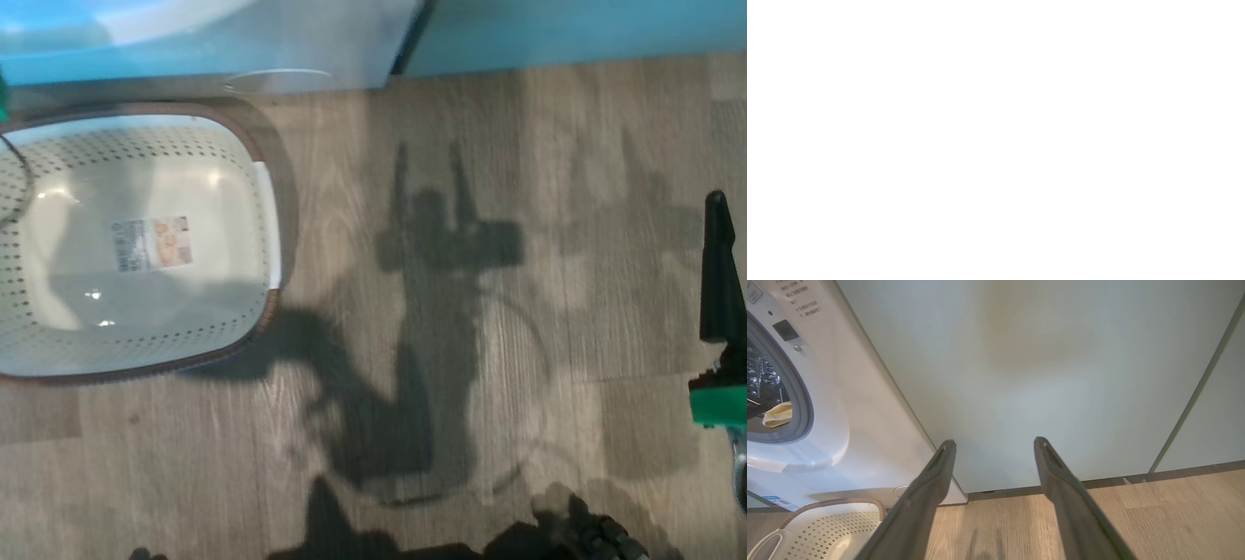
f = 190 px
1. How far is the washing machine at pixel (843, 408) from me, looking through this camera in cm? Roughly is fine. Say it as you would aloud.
Twenty-eight centimetres.
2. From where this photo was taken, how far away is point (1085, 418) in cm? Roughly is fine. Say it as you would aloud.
Thirty centimetres.
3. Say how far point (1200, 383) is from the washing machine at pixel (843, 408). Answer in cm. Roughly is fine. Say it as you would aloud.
Fifty-two centimetres.
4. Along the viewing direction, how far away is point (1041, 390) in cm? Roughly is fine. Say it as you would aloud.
Twenty-six centimetres.
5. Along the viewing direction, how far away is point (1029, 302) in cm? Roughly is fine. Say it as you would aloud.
Nineteen centimetres.
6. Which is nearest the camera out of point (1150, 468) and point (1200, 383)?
Point (1200, 383).
